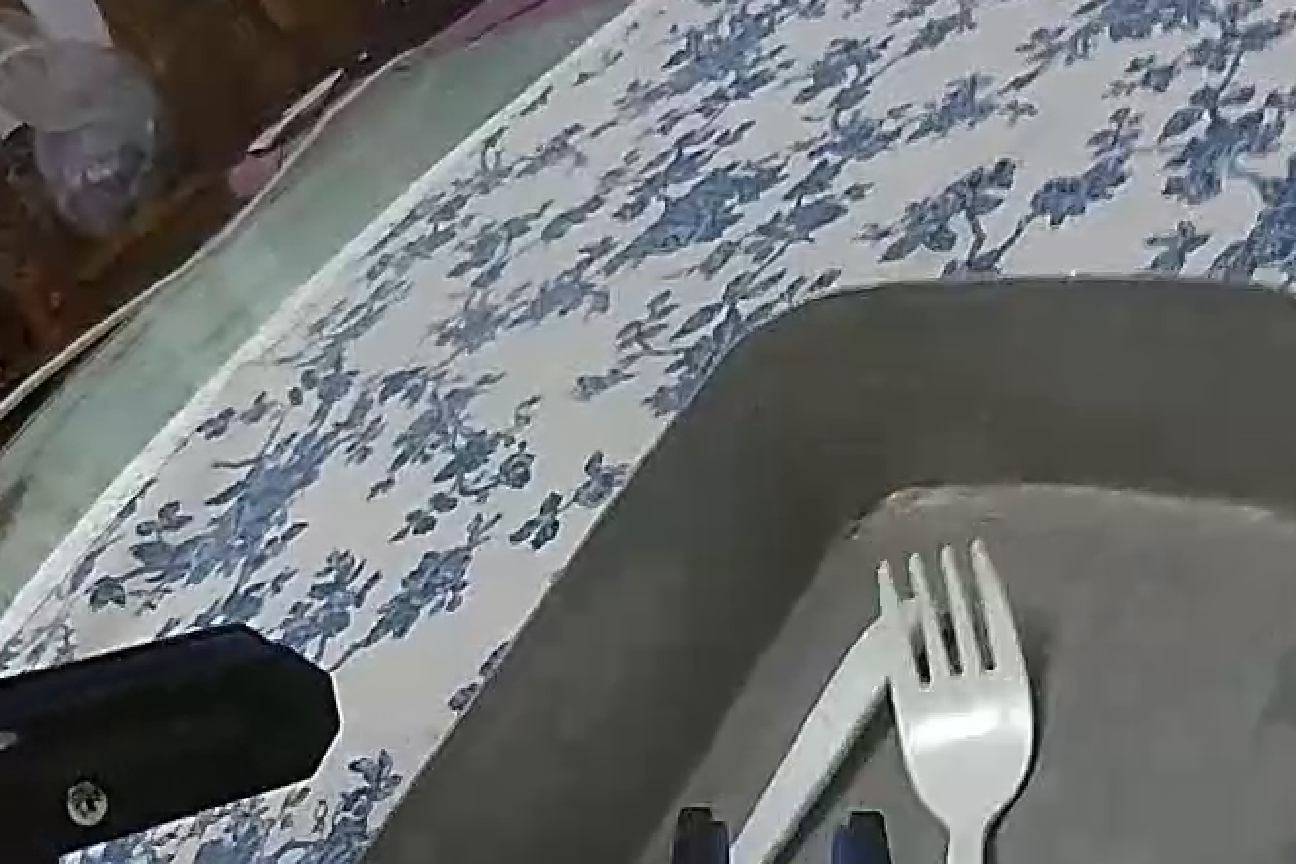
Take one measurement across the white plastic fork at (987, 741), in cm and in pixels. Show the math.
Physical size ≈ 2.3 cm
Edge pixels: (905, 759), (1033, 732)
Size in the image = √((1033 - 905)² + (759 - 732)²) = 131 px
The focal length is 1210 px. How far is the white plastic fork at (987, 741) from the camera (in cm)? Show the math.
Depth = focal length · physical size / size in the image = 1210 · 2.3 / 131 = 21.2 cm
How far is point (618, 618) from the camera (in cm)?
21.7
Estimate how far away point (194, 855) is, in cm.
29.2
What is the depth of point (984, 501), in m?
0.252
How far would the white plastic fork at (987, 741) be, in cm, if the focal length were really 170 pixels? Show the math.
Depth = focal length · physical size / size in the image = 170 · 2.3 / 131 = 3.0 cm
